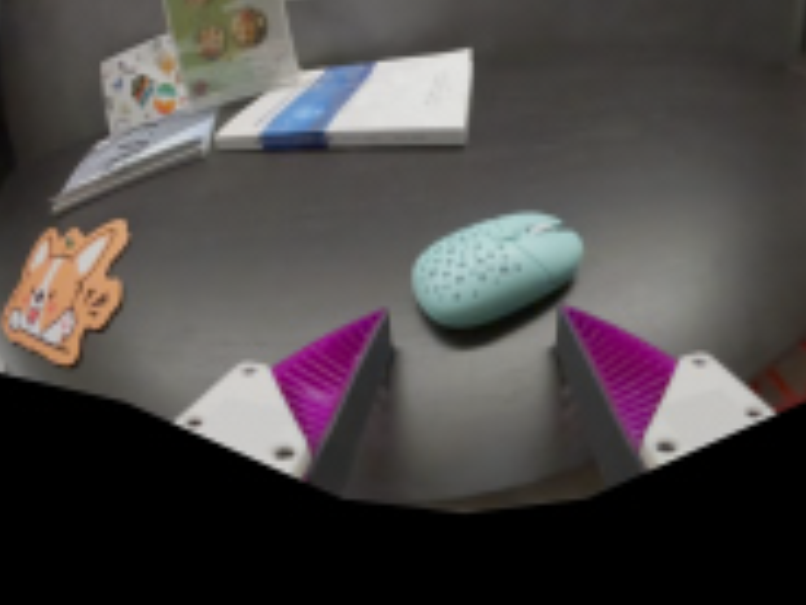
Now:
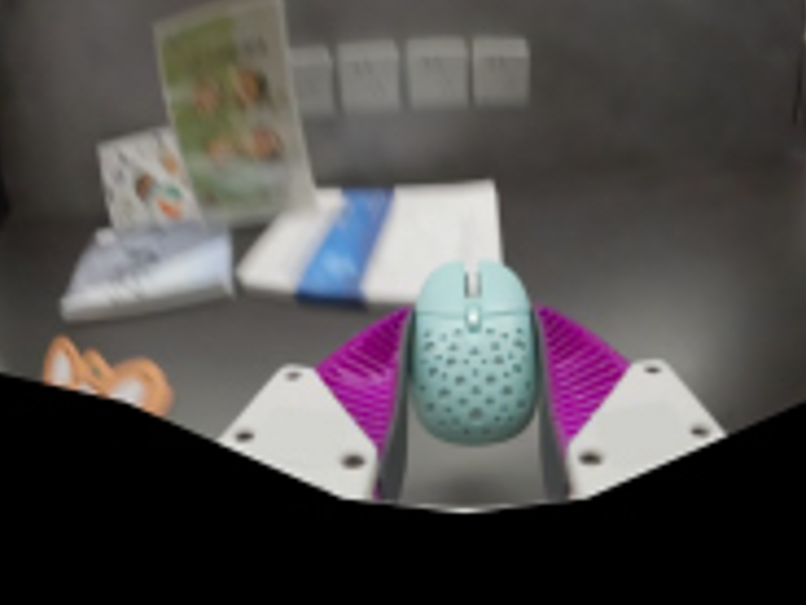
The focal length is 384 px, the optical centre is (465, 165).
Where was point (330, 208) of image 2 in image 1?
[309, 77]
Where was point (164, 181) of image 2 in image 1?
[159, 82]
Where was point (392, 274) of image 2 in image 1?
[359, 117]
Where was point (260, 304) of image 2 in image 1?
[230, 156]
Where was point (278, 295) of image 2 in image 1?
[245, 144]
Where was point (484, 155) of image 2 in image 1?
[465, 32]
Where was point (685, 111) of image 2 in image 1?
[673, 3]
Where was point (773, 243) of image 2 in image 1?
[768, 122]
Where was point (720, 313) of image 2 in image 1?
[708, 164]
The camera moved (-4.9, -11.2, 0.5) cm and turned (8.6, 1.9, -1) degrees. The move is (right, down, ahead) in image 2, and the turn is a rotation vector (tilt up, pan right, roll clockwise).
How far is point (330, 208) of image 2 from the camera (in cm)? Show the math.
In image 1: (309, 77)
Lens distortion: too large to triangulate
Estimated depth ~ 51.8 cm
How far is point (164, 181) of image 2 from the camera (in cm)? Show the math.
In image 1: (159, 82)
Lens distortion: too large to triangulate
Estimated depth ~ 49.0 cm
